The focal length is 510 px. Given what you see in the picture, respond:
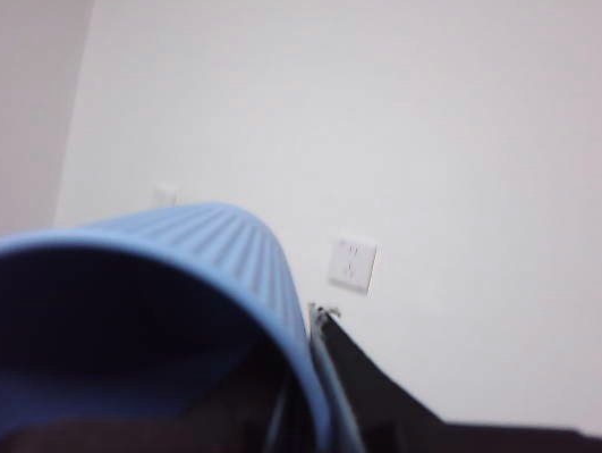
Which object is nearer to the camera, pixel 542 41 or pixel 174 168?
pixel 542 41

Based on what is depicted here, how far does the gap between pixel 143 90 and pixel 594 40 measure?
0.855m

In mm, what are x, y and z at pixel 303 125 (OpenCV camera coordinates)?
(4, -190, 958)

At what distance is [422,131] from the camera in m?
0.852

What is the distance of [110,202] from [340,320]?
1.942ft

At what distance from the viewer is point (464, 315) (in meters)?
0.807

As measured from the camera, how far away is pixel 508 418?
77.2 centimetres

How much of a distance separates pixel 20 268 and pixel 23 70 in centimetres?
114.4

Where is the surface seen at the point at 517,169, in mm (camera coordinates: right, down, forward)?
(330, -87, 776)

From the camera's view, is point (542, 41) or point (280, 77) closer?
point (542, 41)

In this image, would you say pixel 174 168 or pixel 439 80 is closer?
pixel 439 80

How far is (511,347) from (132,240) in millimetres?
786

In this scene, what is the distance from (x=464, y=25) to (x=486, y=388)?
1.893ft

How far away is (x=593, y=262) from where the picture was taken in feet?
2.364

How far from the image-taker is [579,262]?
72.8 cm

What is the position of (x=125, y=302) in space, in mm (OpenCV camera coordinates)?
(-58, 25, 172)

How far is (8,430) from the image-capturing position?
0.385 ft

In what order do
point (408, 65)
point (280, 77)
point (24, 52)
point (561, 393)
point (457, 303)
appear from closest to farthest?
point (561, 393) → point (457, 303) → point (408, 65) → point (280, 77) → point (24, 52)

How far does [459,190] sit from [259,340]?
700mm

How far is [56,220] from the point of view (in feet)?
3.982

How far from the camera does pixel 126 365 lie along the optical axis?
0.163 meters

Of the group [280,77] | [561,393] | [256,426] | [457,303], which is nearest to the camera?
[256,426]

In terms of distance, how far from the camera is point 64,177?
120.6 cm
